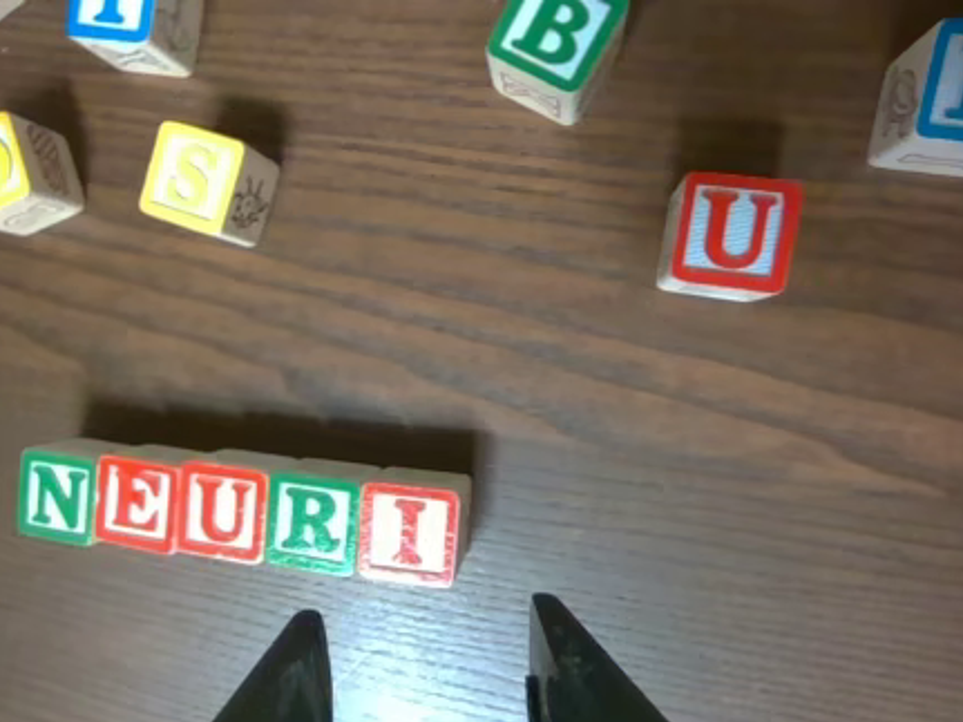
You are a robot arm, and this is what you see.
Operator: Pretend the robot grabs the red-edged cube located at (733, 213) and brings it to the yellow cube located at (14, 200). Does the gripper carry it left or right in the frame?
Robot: left
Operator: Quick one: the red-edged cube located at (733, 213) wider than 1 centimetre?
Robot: Yes.
